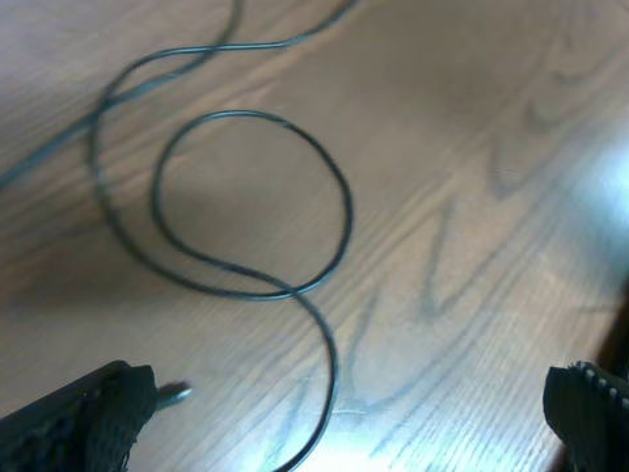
Input: Guess how far the spot at (x=210, y=257) is from the lens.
Output: approximately 324 millimetres
Input: Depth order question: does the spot at (x=366, y=354) come after the spot at (x=185, y=30) going away from the camera?
Output: no
Input: Tell me how far into the scene the spot at (x=8, y=341) sits, measured from the camera.
Output: approximately 286 millimetres
Input: Let me know the depth of the spot at (x=283, y=338).
Output: approximately 316 millimetres
Input: In three-dimensional space, how far apart are the spot at (x=185, y=30) and the spot at (x=210, y=257)?
Output: approximately 203 millimetres
